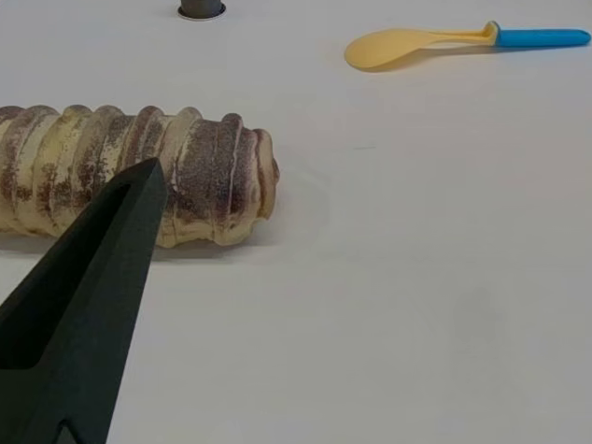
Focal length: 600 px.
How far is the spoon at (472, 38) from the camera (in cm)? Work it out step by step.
True span ≈ 15.3 cm
Edges: (344, 53), (559, 28)
Span in the image = √((559 − 344)² + (53 − 28)²) = 216 px
Distance from the camera = focal length × true span ÷ span in the image = 600 × 15.3 ÷ 216 = 42.5 cm
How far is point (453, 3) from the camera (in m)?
0.474
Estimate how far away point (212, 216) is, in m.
0.248
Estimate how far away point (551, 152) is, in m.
0.328
